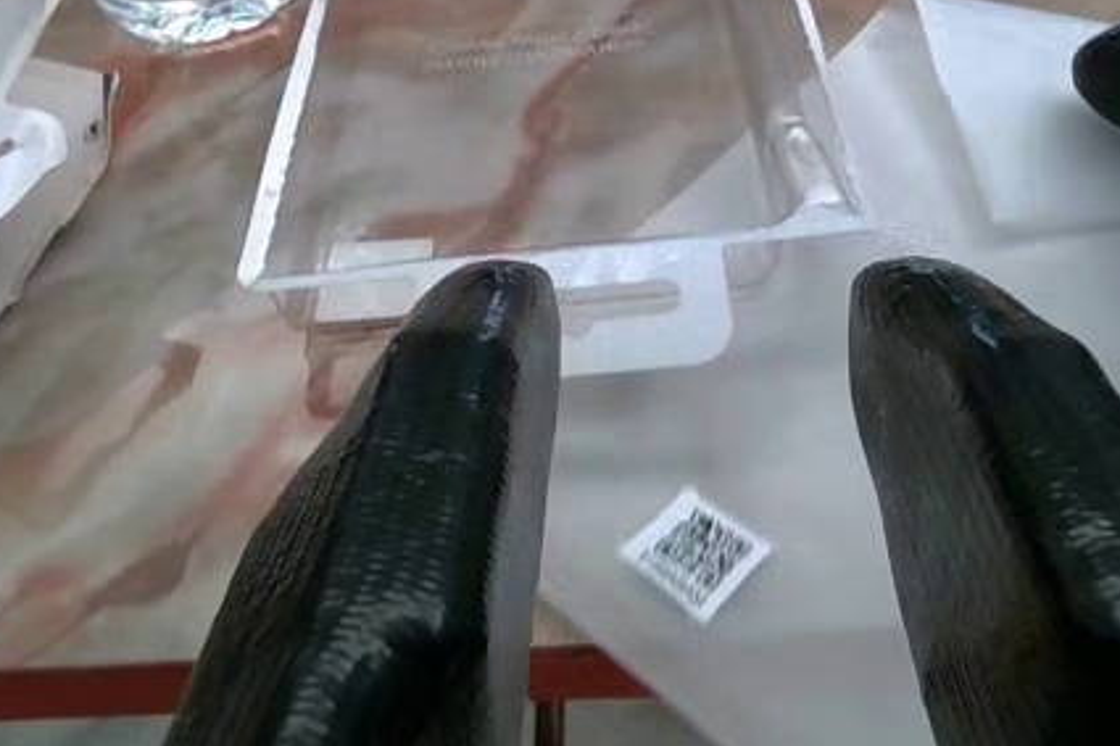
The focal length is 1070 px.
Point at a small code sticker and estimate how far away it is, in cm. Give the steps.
Pixel: (697, 552)
Edges: (655, 517), (739, 589)
Span in pixels = √((739 - 655)² + (589 - 517)²) = 111 px
True span ≈ 1.5 cm
Distance from the camera = focal length · true span / span in pixels = 1070 · 1.5 / 111 = 14.5 cm
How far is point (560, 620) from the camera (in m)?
0.14
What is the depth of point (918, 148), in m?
0.20
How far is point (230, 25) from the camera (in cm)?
25.4
